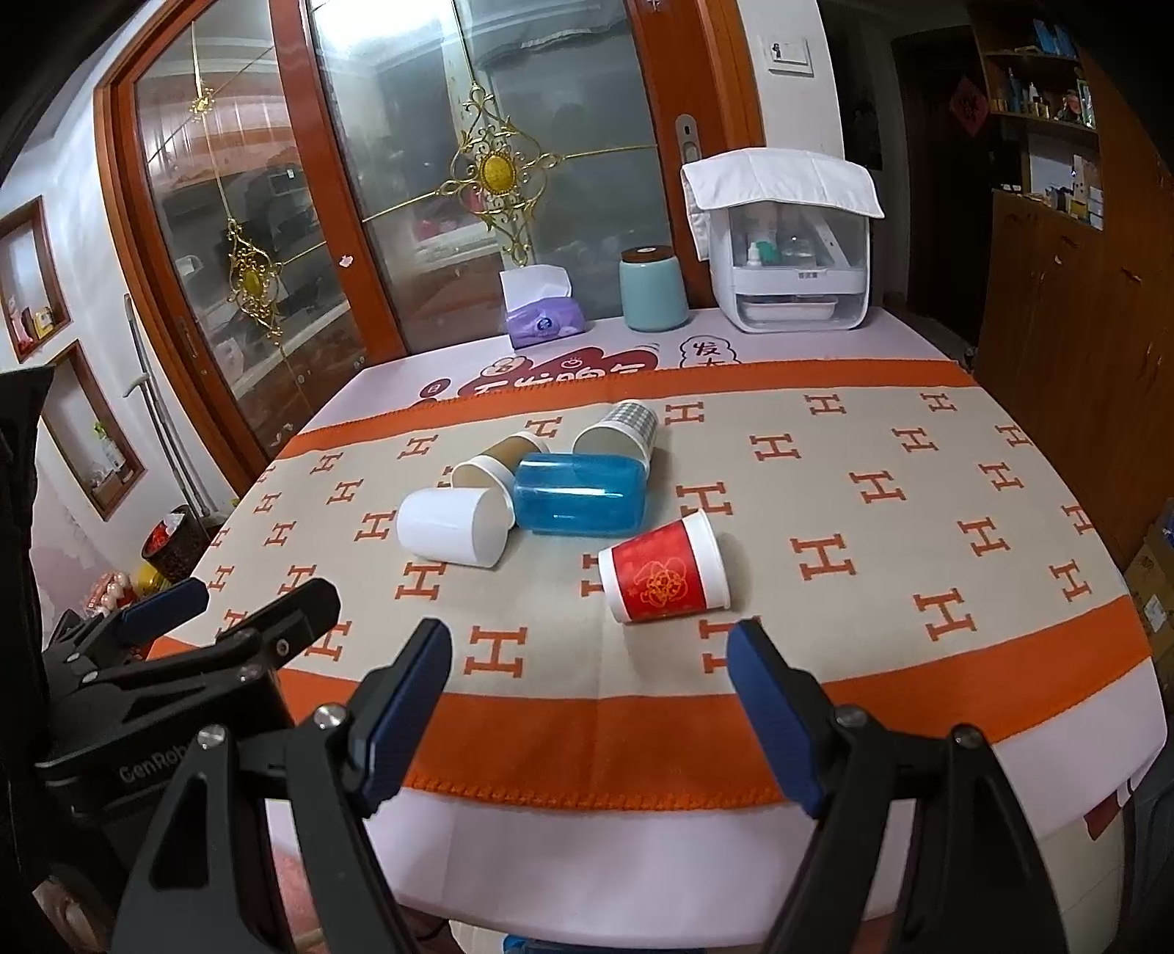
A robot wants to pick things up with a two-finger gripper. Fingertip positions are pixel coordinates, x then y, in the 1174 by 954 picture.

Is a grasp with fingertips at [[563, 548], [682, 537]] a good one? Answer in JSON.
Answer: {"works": false, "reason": "finger_hits_object"}

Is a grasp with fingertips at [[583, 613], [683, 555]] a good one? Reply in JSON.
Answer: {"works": false, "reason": "finger_hits_object"}

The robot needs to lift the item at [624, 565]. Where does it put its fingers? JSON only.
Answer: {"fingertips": [[595, 578], [726, 569]]}

